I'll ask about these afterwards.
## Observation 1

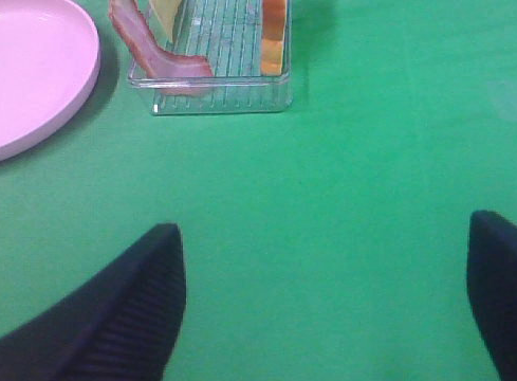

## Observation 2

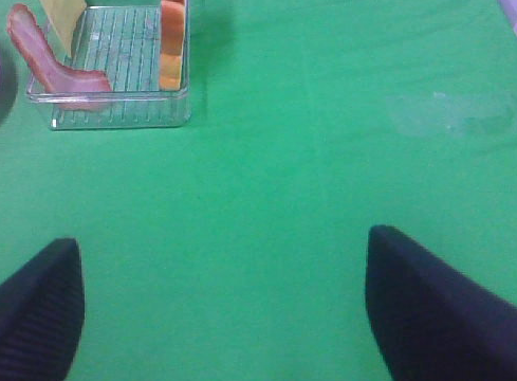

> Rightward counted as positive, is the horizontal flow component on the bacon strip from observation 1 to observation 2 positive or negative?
Negative.
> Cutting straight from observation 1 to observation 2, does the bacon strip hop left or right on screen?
Left.
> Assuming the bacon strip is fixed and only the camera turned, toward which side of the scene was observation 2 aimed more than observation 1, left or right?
Right.
